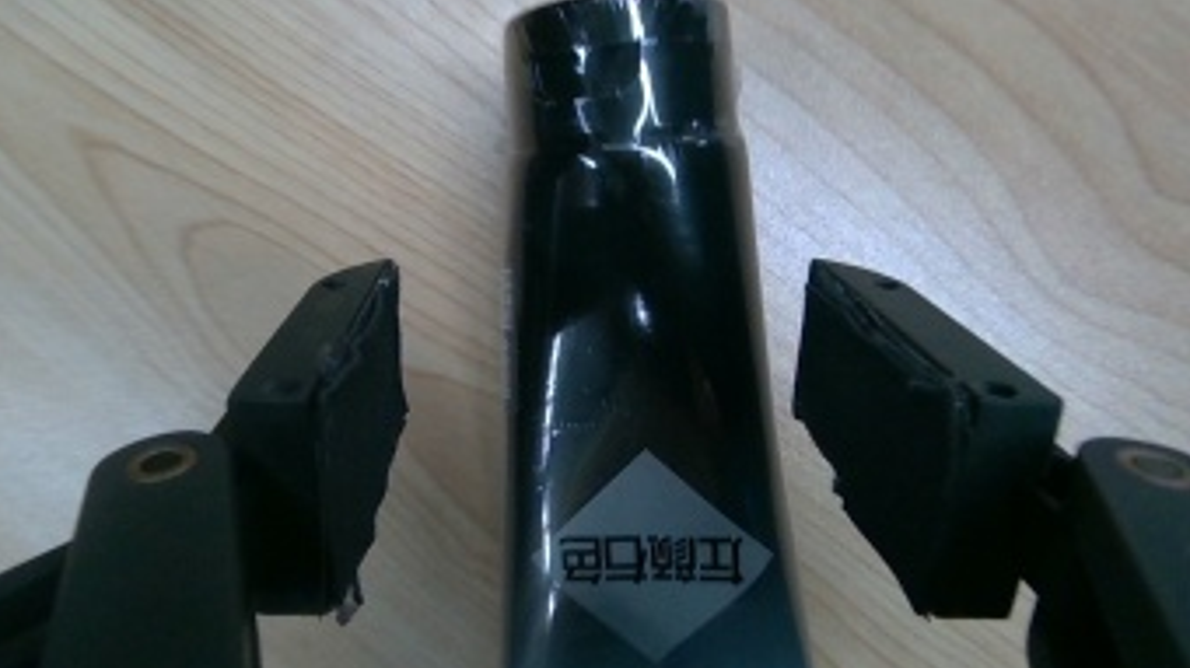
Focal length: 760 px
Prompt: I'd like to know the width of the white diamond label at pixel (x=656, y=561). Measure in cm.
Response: 2.3

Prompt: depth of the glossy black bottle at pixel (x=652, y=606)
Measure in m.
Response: 0.104

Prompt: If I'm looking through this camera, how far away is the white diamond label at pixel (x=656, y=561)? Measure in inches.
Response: 4.1

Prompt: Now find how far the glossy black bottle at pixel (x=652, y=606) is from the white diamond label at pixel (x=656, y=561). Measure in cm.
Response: 0.6

